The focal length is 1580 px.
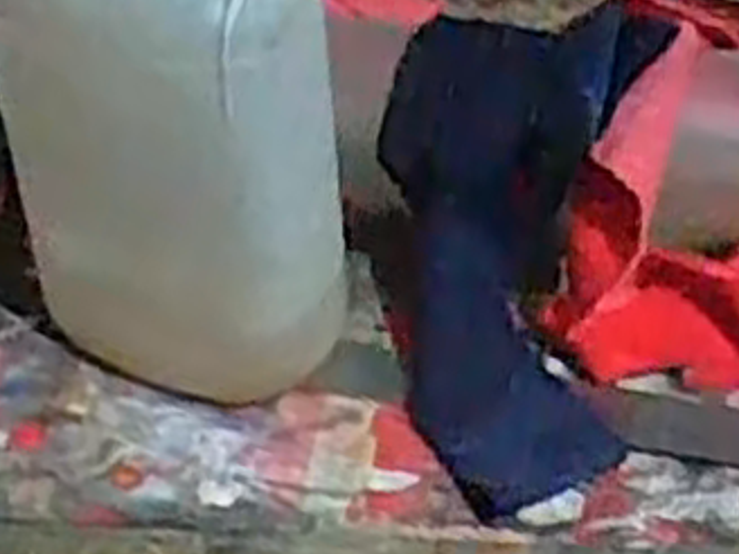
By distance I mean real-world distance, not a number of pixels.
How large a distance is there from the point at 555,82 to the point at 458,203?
0.05 meters

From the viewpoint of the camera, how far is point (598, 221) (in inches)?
20.40

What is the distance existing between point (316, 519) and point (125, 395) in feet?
0.28

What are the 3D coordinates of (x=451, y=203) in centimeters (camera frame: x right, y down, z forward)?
(2.8, -2.5, 54.2)

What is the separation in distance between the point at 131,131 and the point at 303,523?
0.422ft

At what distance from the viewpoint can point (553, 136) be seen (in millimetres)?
522

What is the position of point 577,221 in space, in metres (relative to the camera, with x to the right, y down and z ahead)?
(0.070, -0.018, 0.526)

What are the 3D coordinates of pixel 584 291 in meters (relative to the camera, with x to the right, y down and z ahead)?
(0.072, 0.005, 0.529)

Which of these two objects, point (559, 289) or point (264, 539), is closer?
point (264, 539)

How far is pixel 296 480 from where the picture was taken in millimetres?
499

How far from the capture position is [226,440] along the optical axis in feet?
1.68

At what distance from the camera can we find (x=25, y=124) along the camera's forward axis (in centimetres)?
50.6

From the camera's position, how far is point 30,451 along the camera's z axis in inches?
20.27

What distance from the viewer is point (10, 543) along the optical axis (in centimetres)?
49.4

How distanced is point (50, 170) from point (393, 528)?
156mm

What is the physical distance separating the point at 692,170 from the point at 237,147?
0.18 m

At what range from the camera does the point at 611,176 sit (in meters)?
0.51

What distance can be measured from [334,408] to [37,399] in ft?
0.32

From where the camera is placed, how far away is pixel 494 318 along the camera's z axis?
541mm
